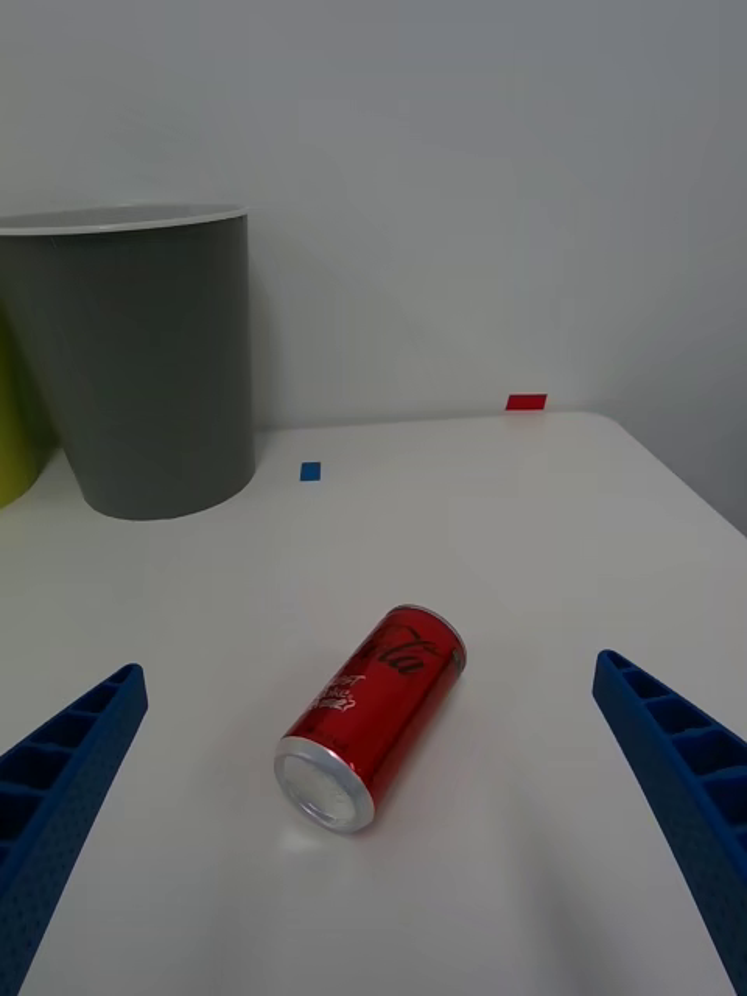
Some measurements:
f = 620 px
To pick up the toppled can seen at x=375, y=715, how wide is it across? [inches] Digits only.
1.9

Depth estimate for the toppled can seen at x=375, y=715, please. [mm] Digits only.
273

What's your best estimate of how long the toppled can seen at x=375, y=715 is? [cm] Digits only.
11.5

